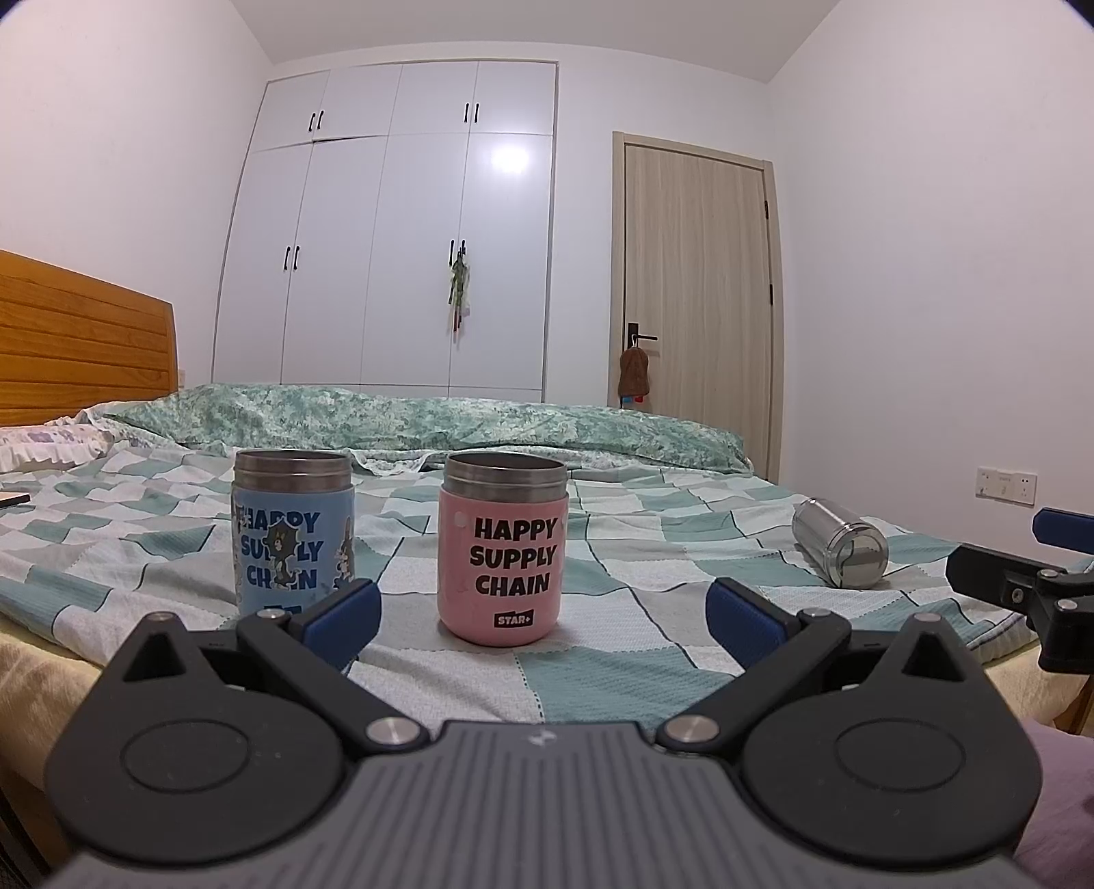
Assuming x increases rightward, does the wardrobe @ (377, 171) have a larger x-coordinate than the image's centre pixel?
no

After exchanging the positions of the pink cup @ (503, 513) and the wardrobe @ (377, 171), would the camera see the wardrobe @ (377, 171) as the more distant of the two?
no

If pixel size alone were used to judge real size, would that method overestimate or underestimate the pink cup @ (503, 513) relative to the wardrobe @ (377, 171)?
overestimate

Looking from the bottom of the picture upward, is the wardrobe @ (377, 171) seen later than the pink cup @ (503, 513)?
yes

